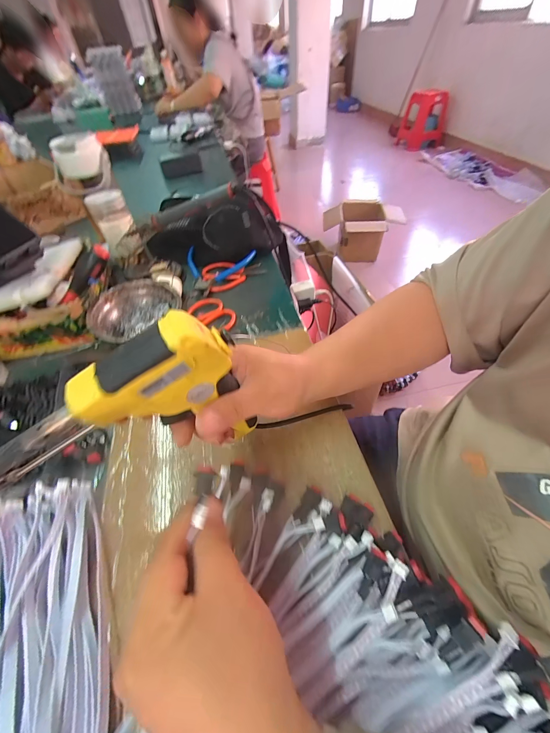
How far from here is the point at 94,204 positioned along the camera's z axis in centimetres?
46.4

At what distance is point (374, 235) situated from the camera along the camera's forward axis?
162.3 centimetres

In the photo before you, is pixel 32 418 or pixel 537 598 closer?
pixel 537 598

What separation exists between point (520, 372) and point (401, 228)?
1685 millimetres

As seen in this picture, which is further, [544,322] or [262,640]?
[544,322]

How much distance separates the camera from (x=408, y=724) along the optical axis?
168 millimetres

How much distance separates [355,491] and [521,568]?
12.5 cm

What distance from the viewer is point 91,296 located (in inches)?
16.23

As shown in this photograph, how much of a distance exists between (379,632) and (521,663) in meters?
0.08

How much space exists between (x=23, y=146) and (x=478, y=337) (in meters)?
1.61

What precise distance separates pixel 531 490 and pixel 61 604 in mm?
376

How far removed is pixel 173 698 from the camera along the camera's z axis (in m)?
0.12

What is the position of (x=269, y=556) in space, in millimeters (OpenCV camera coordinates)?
(-4, 157, 233)

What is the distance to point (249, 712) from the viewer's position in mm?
126

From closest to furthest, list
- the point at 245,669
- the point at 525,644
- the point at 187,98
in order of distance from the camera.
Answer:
the point at 245,669, the point at 525,644, the point at 187,98

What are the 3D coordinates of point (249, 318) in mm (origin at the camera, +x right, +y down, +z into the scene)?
(-40, -75, 440)

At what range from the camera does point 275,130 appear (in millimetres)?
2008

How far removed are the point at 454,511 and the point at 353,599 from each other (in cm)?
12.4

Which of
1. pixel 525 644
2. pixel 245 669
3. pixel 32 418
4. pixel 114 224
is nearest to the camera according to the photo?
pixel 245 669

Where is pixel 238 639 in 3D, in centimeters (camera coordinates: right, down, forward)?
(-1.9, 14.1, 14.6)

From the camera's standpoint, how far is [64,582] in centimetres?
22.7

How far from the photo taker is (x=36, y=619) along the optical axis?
211mm

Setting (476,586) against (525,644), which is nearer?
(525,644)
